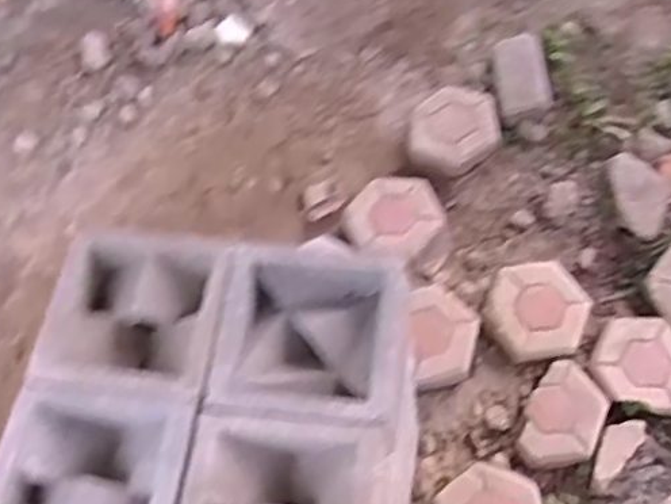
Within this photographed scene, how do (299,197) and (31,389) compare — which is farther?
(299,197)

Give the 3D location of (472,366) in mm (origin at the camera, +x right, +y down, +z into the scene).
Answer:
(277, 230, 1520)

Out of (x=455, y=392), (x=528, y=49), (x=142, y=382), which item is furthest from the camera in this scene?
(x=528, y=49)

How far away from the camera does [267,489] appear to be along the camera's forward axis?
0.828m

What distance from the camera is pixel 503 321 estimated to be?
5.041 ft

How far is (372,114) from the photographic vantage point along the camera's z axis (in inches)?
75.33

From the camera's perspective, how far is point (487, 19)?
1909mm

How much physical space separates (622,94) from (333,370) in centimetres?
121.1

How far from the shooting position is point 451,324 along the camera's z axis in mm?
1504

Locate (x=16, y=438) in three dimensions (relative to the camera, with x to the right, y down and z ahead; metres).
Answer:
(-0.337, 0.201, 0.841)

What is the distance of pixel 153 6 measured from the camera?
2.108 metres

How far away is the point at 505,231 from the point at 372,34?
27.55 inches

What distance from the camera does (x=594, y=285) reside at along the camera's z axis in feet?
5.373

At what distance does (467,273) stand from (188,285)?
82.0 cm

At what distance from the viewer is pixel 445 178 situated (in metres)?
1.749

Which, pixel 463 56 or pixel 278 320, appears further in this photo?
pixel 463 56

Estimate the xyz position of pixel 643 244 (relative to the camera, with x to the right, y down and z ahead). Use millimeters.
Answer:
(651, -15, 1598)

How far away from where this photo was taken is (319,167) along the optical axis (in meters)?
1.877

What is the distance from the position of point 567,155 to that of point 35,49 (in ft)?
4.419

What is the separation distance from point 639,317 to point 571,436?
0.303 meters

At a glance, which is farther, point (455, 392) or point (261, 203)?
point (261, 203)

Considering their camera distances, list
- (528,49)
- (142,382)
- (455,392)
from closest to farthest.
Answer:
(142,382) < (455,392) < (528,49)

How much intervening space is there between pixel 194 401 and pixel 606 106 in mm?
1235
